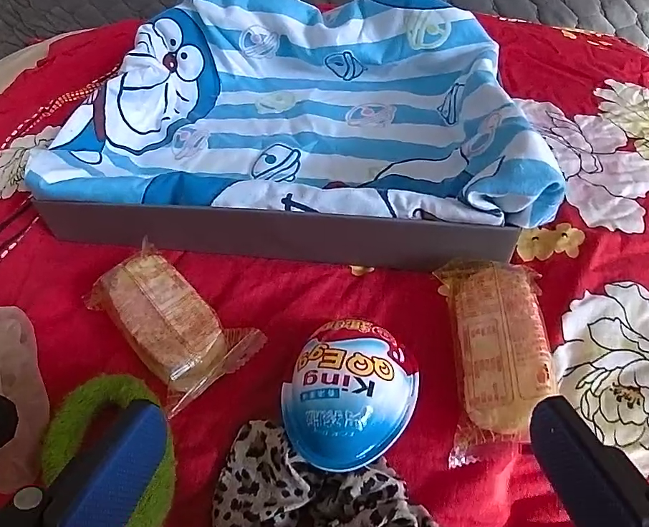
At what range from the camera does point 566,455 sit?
0.080m

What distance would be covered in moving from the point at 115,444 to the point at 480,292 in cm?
16.5

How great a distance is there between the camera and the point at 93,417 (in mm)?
166

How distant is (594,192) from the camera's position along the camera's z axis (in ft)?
0.819

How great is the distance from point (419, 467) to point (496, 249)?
0.357ft

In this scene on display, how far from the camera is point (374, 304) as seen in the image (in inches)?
8.52

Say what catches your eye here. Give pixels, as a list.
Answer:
- blue egg-shaped toy pack (349,397)
- grey tray (284,229)
- blue striped cartoon cloth (306,111)

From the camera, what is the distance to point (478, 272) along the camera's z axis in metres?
0.203

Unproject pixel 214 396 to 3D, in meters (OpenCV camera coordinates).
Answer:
(-0.051, 0.060, 0.188)

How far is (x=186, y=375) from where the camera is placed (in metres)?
0.183

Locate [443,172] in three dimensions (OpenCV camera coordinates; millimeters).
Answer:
(66, -51, 232)

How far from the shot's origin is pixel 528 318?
0.179 m

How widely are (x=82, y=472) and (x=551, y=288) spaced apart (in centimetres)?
22.3

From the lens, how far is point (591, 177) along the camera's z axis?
0.848ft
